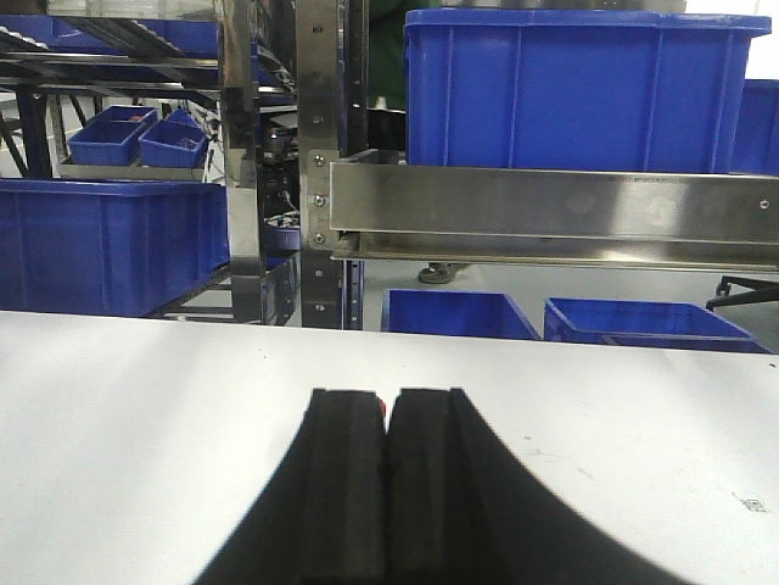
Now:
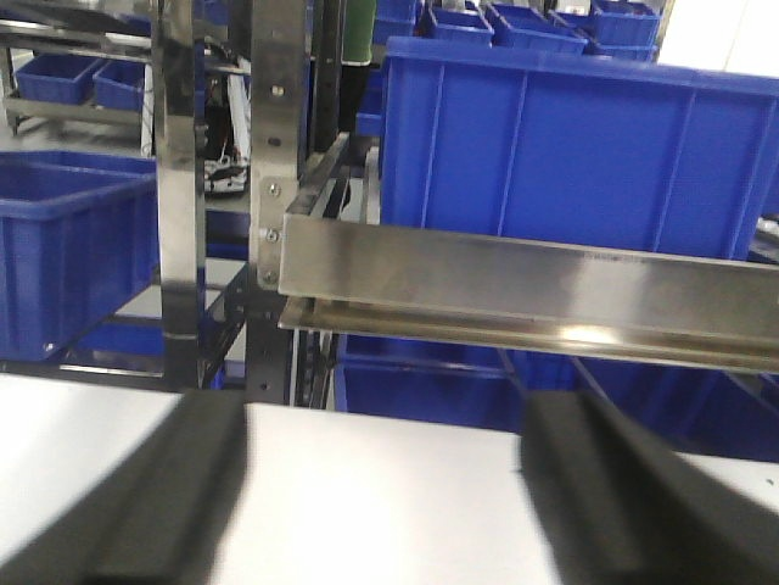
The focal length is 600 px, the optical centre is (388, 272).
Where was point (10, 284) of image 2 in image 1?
[106, 255]
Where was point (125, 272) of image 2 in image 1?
[193, 262]
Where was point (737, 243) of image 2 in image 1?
[715, 161]
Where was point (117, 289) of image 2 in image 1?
[187, 276]
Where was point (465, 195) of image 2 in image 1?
[479, 136]
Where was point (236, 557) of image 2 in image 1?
hidden
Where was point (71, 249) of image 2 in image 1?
[152, 228]
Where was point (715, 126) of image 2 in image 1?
[683, 60]
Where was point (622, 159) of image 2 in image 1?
[608, 94]
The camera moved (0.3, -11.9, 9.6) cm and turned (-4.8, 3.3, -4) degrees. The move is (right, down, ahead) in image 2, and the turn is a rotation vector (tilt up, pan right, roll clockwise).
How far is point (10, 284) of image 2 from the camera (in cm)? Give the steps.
Match in image 1: (106, 255)
Lens distortion: small
Corrected for the turn = (106, 255) rotated by (4.8, -3.3, 4) degrees = (64, 182)
Parallax in y = 182 − 284 = -102 px
Pixels from centre = 182 − 272 = -90 px
Depth = (focal length × move down − pixels from centre × move ahead) ÷ parallax = (600 × (-11.9) − (-90) × 9.6) ÷ (-102) = (-7140 − (-864)) ÷ (-102) = -6276 ÷ (-102) = 61.5 cm
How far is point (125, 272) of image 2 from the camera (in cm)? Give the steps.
Match in image 1: (193, 262)
Lens distortion: small
Corrected for the turn = (193, 262) rotated by (4.8, -3.3, 4) degrees = (156, 196)
Parallax in y = 196 − 272 = -76 px
Pixels from centre = 196 − 272 = -76 px
Depth = (focal length × move down − pixels from centre × move ahead) ÷ parallax = (600 × (-11.9) − (-76) × 9.6) ÷ (-76) = (-7140 − (-729.6)) ÷ (-76) = -6410.4 ÷ (-76) = 84.3 cm
